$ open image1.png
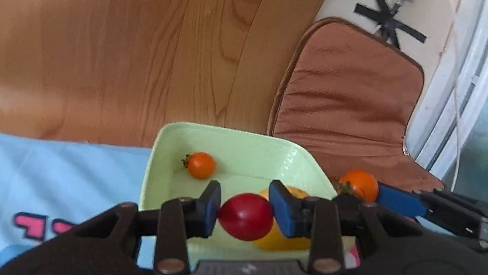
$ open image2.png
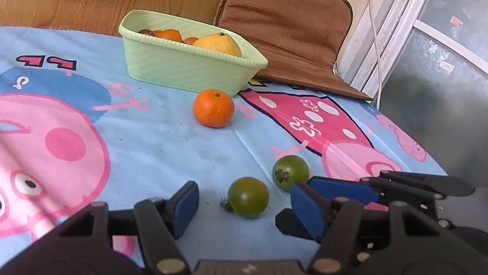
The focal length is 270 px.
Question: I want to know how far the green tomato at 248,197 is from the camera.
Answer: 16.0 cm

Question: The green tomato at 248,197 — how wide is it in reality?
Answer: 2.7 cm

